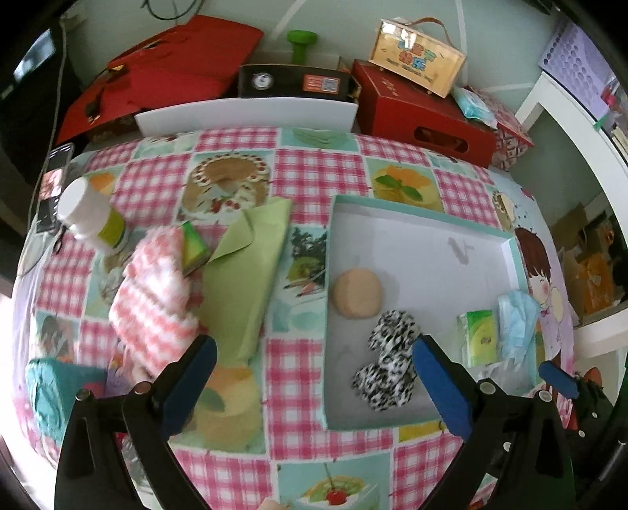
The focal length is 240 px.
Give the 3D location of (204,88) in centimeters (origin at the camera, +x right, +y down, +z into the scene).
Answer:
(-17.6, -29.3, 27.7)

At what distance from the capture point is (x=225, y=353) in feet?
0.669

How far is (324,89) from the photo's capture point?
31.1cm

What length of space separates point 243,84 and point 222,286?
0.310 m

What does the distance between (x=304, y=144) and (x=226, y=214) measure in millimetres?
153

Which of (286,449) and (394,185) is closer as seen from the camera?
(286,449)

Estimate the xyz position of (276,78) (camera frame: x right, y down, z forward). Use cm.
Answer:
(-5.7, -29.6, 28.3)

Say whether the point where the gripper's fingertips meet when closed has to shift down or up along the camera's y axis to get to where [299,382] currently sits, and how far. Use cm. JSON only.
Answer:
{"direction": "down", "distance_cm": 6.8}

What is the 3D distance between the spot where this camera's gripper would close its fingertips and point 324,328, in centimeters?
9.7

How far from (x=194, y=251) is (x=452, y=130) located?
20.60 inches

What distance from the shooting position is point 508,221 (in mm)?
322

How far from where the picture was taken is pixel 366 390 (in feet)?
0.617

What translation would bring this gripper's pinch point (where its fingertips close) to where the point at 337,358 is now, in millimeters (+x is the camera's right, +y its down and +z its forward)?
(23, 47, 82)

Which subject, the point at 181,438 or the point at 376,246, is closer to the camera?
the point at 181,438

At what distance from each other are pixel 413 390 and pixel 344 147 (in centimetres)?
32.5

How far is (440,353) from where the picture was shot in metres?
0.089

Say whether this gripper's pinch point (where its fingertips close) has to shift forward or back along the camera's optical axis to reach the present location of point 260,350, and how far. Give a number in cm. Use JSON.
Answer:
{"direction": "forward", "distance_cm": 7.9}

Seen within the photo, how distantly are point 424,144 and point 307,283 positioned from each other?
0.397 metres

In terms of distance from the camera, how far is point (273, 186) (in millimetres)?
280

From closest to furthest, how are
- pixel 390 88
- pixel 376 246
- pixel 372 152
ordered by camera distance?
pixel 376 246 → pixel 372 152 → pixel 390 88

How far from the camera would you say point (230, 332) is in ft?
0.695

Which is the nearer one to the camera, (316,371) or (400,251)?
(316,371)

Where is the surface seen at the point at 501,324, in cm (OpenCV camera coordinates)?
(24.3, 7.1, 23.5)

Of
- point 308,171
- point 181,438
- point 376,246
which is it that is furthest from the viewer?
point 308,171

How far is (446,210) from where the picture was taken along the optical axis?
304 mm

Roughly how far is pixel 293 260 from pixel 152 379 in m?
0.182

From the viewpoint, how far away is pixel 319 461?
175 millimetres
